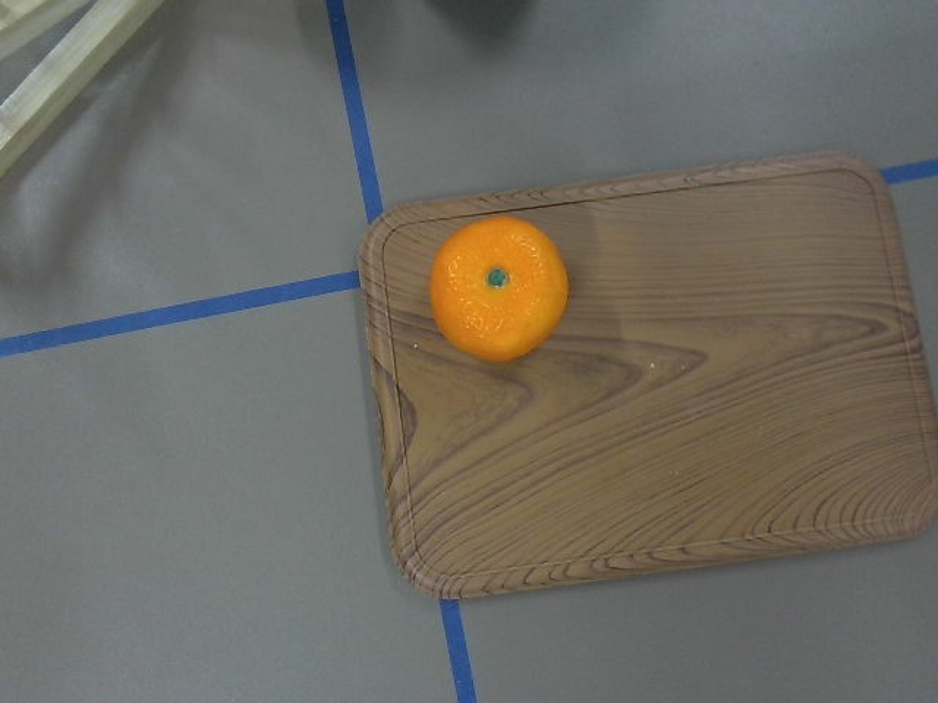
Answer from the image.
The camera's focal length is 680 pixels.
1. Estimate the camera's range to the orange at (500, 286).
About 329 millimetres
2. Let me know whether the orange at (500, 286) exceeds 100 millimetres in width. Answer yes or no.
No
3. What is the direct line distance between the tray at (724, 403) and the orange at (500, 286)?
About 146 millimetres
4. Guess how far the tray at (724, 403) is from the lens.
About 375 millimetres
